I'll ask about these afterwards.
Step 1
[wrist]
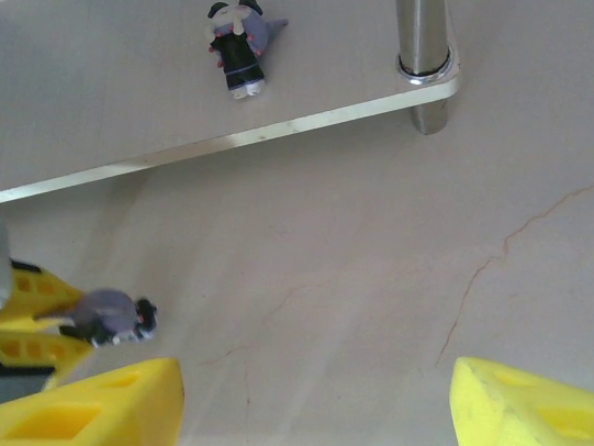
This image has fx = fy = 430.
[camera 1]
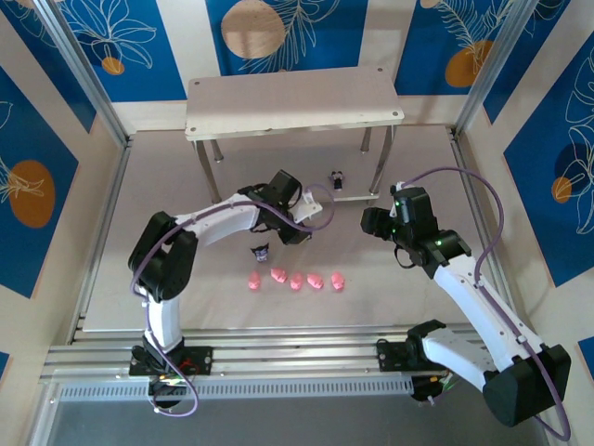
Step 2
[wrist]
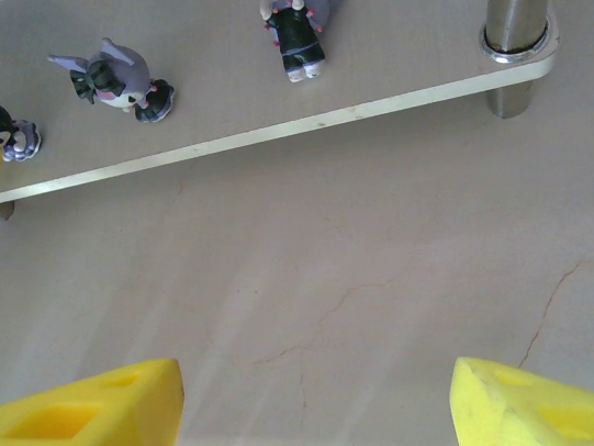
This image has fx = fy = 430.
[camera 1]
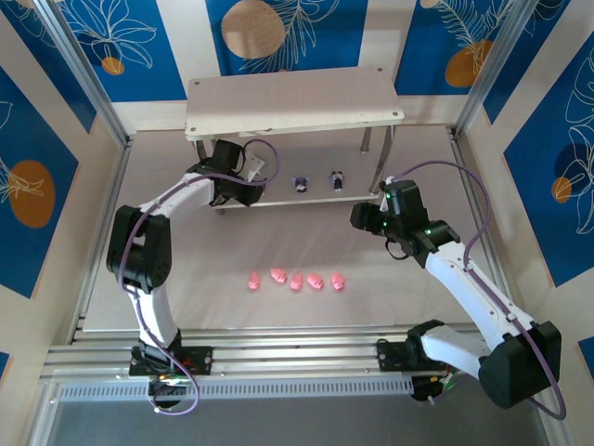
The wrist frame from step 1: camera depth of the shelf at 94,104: 13in
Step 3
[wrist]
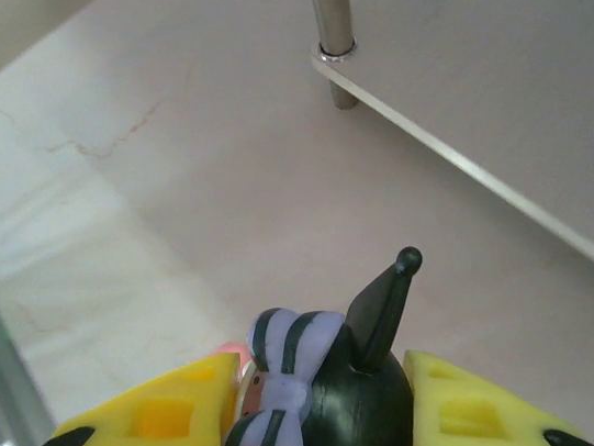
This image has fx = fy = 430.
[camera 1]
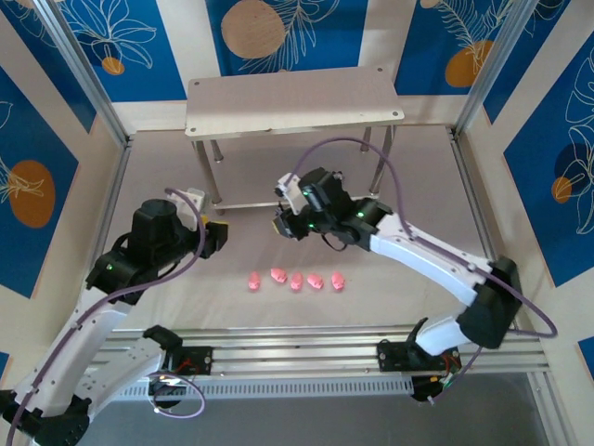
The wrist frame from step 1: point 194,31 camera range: 12in
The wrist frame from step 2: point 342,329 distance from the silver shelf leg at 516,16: 7in
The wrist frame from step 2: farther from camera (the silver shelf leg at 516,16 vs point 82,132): point 82,132
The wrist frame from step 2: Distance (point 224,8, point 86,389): 11in
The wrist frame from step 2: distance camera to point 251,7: 11in
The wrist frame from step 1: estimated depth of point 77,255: 15in
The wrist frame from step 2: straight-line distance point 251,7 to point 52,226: 11in
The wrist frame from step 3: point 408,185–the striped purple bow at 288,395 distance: 12in
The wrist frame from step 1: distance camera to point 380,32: 10in
